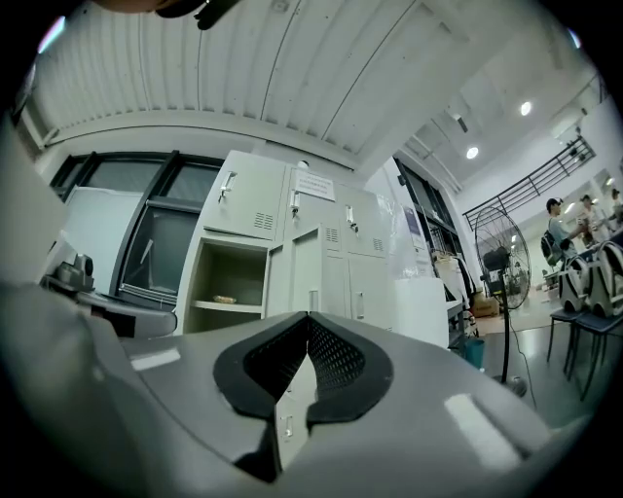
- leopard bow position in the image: Leopard bow not found
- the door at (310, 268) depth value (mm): 348
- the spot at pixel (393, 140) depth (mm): 1190
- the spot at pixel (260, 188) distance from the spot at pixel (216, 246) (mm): 294
